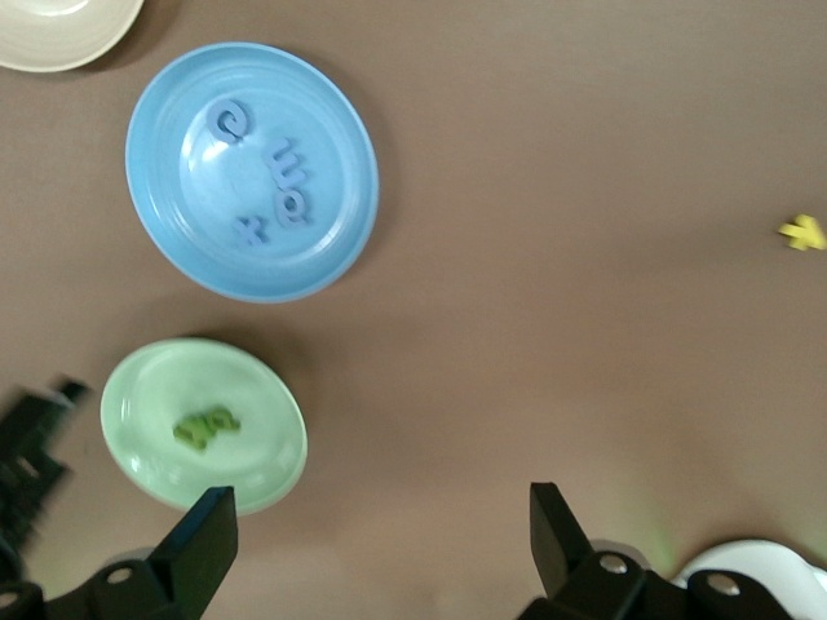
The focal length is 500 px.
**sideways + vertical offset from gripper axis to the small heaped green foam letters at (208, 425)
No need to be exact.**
Left 19 cm, down 9 cm

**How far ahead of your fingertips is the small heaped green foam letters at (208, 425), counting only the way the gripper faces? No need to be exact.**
Approximately 32 cm

